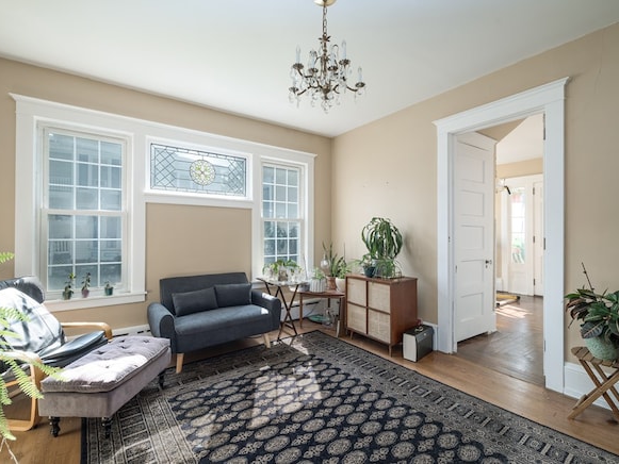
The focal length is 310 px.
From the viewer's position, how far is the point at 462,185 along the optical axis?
11.7 feet

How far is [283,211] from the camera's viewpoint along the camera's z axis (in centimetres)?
466

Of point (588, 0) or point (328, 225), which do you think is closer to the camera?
point (588, 0)

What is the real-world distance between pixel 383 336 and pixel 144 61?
3.60 meters

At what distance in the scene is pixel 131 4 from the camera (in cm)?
216

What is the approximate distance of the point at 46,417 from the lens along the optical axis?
2.28 metres

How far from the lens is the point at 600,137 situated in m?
2.38

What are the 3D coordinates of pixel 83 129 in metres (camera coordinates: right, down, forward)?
(-2.32, -1.06, 3.23)

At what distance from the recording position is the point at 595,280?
2.41m

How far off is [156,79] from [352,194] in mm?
2826

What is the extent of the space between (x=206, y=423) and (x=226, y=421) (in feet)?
0.46

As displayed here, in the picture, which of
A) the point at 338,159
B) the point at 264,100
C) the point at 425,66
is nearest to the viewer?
the point at 425,66

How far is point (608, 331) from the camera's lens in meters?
1.99

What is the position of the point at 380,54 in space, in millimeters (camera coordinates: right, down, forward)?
(627, -1554, 2721)

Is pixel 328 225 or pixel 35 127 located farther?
pixel 328 225

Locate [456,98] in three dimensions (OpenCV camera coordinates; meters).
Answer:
(1.57, -1.42, 3.30)

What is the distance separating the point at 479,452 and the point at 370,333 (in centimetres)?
174

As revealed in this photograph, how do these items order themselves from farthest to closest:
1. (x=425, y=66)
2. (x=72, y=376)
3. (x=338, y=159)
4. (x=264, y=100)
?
(x=338, y=159) → (x=264, y=100) → (x=425, y=66) → (x=72, y=376)

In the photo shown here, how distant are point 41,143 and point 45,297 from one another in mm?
1507

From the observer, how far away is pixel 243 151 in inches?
165

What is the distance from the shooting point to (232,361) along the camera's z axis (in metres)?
3.16

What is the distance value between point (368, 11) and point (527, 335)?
4.08m
